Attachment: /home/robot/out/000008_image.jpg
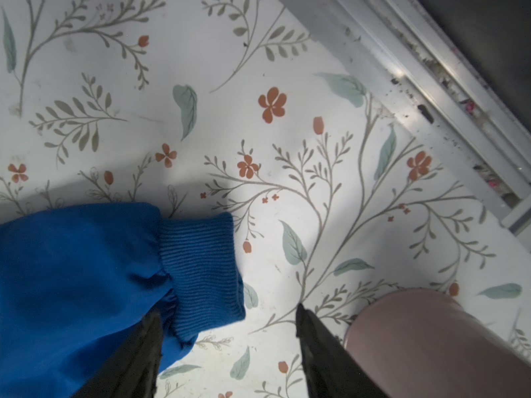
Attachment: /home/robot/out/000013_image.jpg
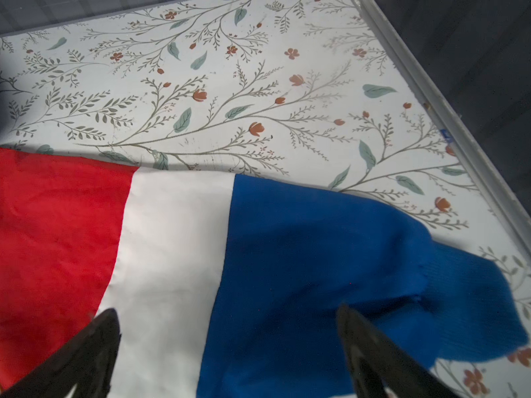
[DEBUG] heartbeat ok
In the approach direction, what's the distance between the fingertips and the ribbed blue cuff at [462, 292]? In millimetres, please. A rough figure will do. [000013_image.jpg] 39
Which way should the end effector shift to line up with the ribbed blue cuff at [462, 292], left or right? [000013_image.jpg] right
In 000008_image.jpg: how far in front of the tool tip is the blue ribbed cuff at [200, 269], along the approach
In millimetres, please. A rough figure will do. 30
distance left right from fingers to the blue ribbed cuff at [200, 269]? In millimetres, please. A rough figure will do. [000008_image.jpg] 20 left
